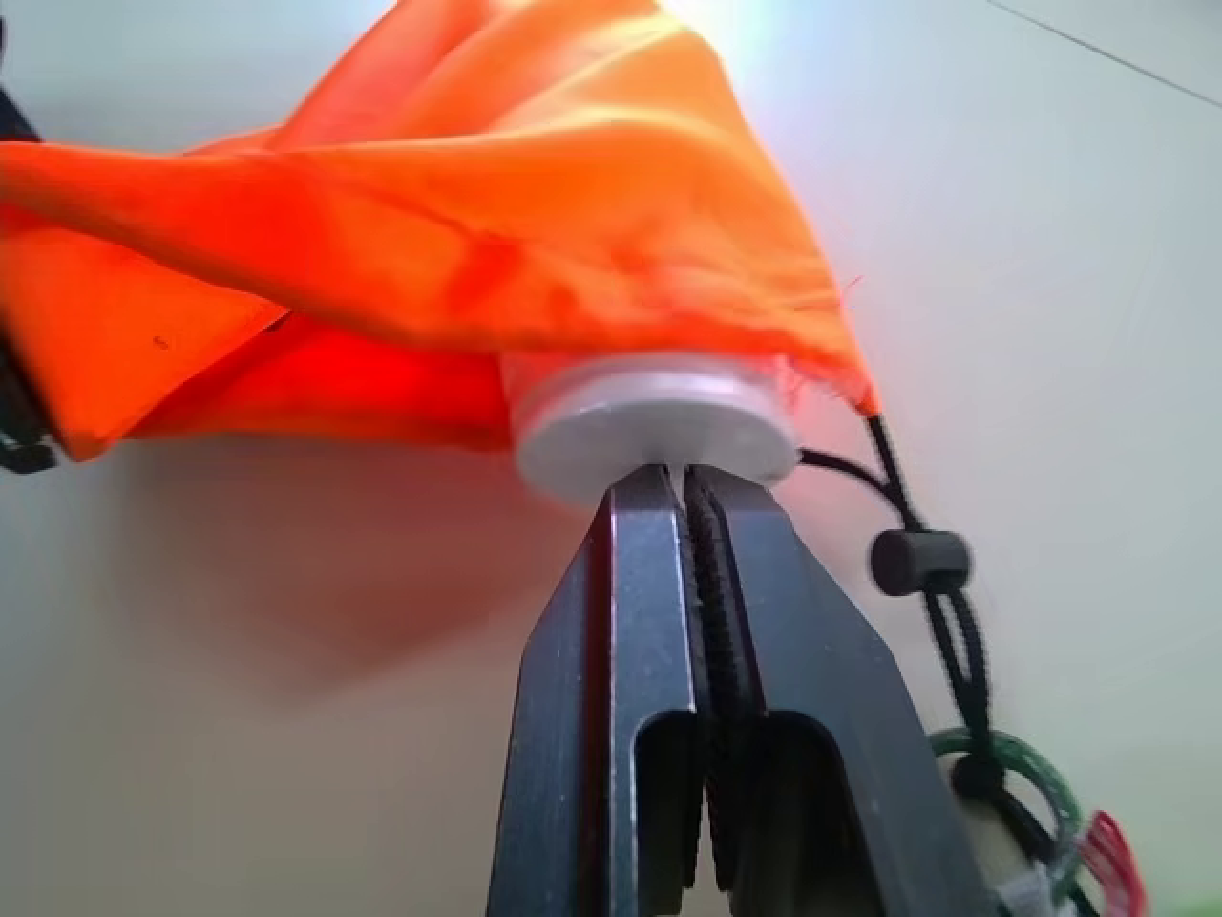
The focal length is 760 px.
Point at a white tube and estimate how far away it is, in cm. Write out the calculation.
Position in the image: (653, 423)
Edges: (514, 438), (788, 412)
Span in the image = √((788 − 514)² + (438 − 412)²) = 275 px
Physical span ≈ 3.4 cm
Depth = focal length × physical span / span in the image = 760 × 3.4 / 275 = 9.4 cm
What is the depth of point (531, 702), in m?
0.061
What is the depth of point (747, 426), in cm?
9.4
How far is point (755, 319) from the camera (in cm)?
9.6
